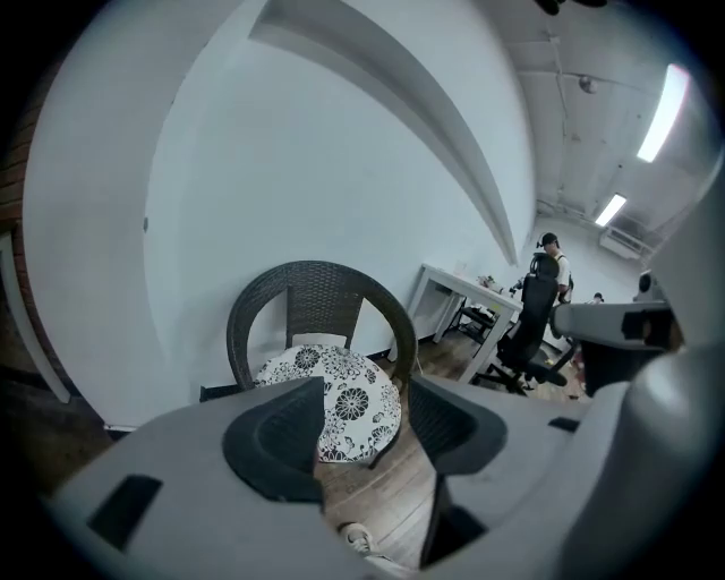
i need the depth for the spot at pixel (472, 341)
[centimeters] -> I'd say 202.6 centimeters.
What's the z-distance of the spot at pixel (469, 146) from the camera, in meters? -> Approximately 0.691 meters.
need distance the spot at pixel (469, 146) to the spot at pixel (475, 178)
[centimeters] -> It's about 37.2 centimeters.
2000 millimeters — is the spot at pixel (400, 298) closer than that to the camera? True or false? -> true
